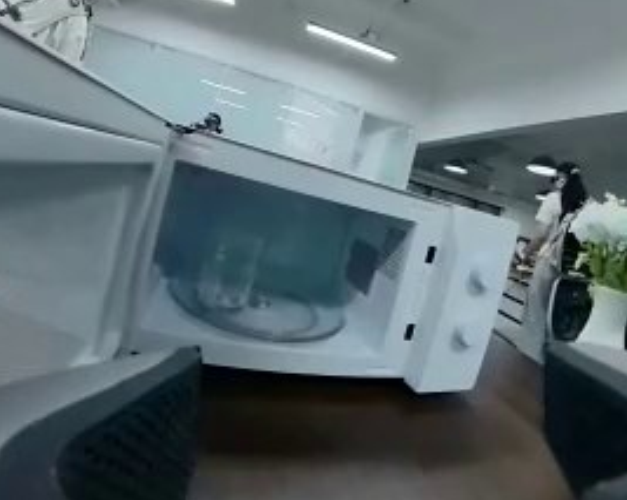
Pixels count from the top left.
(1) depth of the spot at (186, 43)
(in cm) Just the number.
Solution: 464.3
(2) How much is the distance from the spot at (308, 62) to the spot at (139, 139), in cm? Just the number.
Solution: 554.0
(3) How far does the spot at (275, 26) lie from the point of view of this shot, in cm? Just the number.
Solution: 481.3
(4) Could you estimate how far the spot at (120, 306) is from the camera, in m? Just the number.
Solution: 0.311
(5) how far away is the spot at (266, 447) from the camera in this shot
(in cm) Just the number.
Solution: 31.4
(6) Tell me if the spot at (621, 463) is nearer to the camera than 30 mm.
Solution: No
